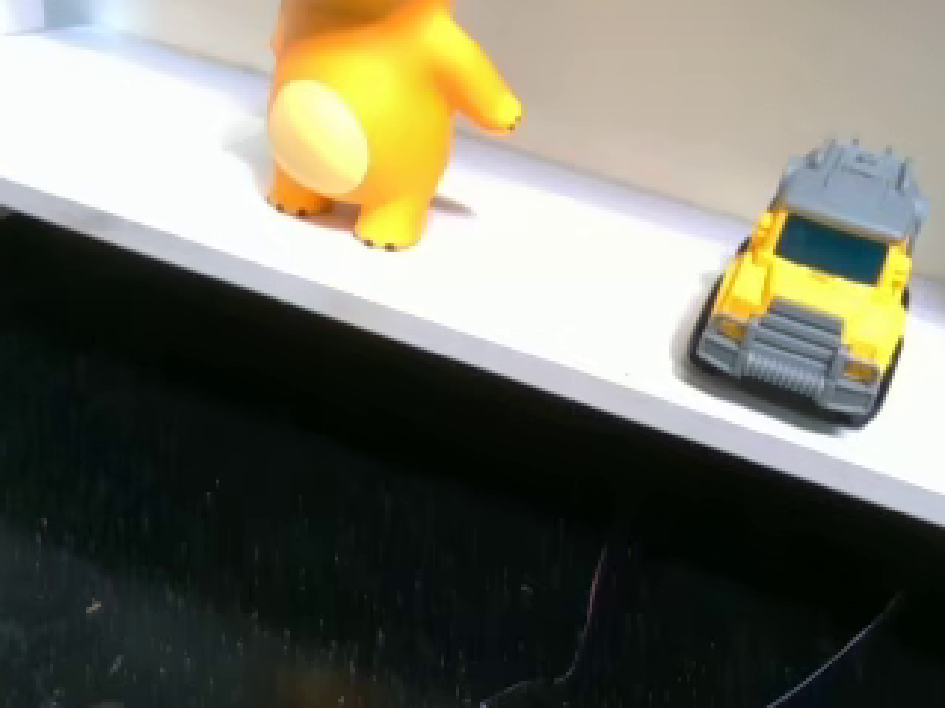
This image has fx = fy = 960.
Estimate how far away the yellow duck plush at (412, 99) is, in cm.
32.5
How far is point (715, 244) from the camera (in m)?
0.419
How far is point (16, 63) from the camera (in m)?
0.437
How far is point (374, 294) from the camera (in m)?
0.317
